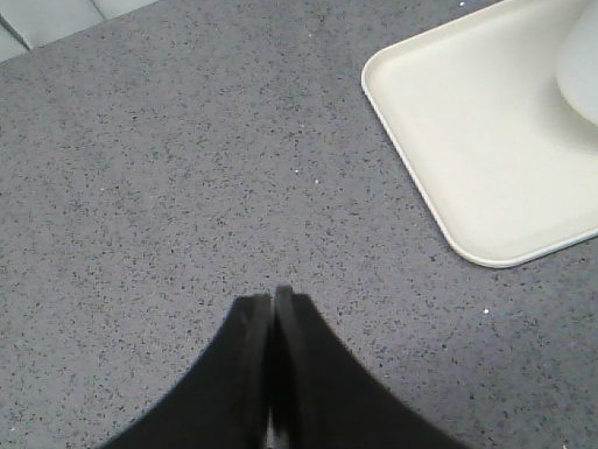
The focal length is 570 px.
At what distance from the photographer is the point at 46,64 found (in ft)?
1.949

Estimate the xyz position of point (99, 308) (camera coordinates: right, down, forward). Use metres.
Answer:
(-0.152, 0.064, 0.434)

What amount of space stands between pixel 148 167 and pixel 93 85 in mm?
135

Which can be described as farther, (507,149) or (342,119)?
(342,119)

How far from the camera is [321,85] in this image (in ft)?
1.640

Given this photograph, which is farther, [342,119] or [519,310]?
[342,119]

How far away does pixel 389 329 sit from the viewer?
15.00 inches

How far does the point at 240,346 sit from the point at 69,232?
1.389 ft

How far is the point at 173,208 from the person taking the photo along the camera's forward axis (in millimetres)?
467

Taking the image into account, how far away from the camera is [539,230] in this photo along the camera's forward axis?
391 millimetres

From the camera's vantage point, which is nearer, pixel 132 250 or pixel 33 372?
pixel 33 372

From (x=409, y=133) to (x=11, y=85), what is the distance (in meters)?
0.422

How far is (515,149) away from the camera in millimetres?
425

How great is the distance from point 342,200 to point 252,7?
0.255m

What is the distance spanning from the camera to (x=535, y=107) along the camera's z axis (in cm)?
43.9

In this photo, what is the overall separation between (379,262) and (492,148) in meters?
0.122

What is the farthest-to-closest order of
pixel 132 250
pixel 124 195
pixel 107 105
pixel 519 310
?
pixel 107 105, pixel 124 195, pixel 132 250, pixel 519 310

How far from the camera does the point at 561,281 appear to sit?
37.4 cm

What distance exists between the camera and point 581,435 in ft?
1.086

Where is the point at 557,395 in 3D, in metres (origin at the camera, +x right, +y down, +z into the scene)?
(0.148, 0.098, 0.343)

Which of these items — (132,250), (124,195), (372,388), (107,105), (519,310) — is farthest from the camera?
(107,105)

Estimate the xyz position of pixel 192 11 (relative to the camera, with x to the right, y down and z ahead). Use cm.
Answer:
(-11.1, -22.4, 58.9)

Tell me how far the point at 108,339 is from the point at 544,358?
0.960 ft
